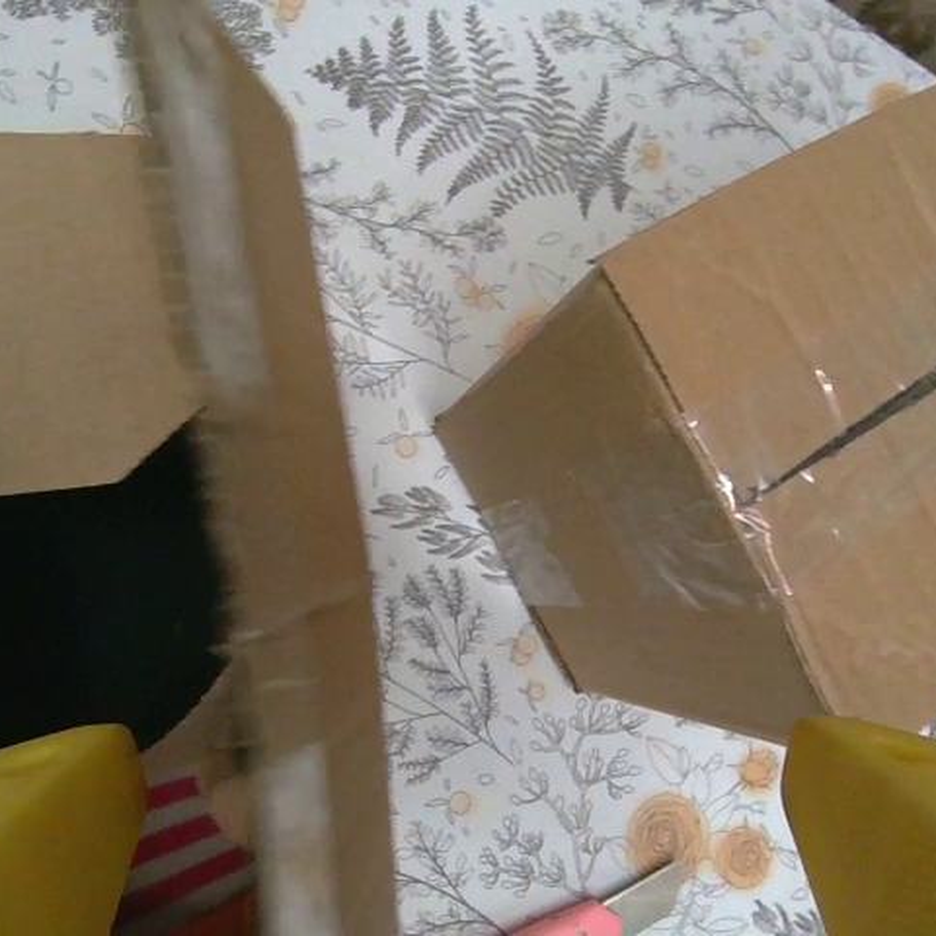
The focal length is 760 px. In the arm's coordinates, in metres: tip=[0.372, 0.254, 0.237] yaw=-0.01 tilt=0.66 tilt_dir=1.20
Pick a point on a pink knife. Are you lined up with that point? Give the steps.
Pink knife: at (638, 897)
Going straight down, the gripper lands at: (386, 702)
Gap right in the picture ≈ 0.140 m
Gap up in the picture ≈ -0.109 m
Picture right, in the arm's axes = (cos(yaw), sin(yaw)) = (cos(-0.01), sin(-0.01)) = (1.000, -0.010)
Picture up, in the arm's axes = (-sin(yaw), cos(yaw)) = (0.010, 1.000)
Move = gap right · picture right + gap up · picture up = 0.140 · (1.000, -0.010) + (-0.109) · (0.010, 1.000) = (0.139, -0.110) m
Target = tip + move = (0.372, 0.254) + (0.139, -0.110) = (0.511, 0.144) m
Distance to move = √(0.139² + (-0.110)²) = 0.177 m
Lined up (within 0.02 m)? 0.177 ≥ 0.02, so no
